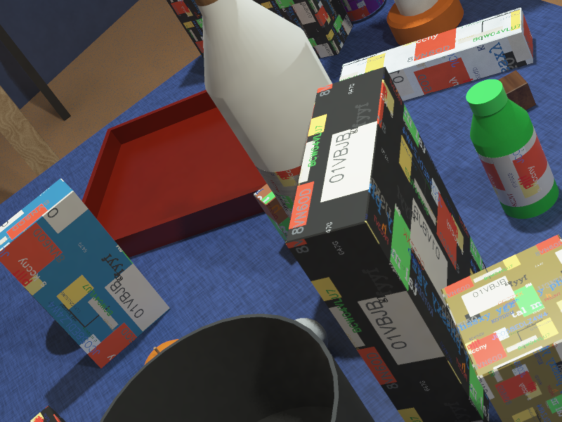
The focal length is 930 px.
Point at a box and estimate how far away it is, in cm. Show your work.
Pixel: (79, 273)
Endpoints: (22, 209), (134, 339)
Size in the image = sqrt((134 - 22)^2 + (339 - 209)^2) = 172 px
Real size: about 17.4 cm
Depth = focal length * real size / size in the image = 930 * 17.4 / 172 = 94.1 cm
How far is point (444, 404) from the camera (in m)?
0.643
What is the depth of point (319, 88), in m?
0.668
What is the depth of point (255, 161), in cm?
74.6
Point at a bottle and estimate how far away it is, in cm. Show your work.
Pixel: (510, 152)
Endpoints: (481, 161), (537, 136)
Size in the image = sqrt((537 - 481)^2 + (161 - 136)^2) = 61 px
Real size: about 4.9 cm
Depth = focal length * real size / size in the image = 930 * 4.9 / 61 = 74.7 cm
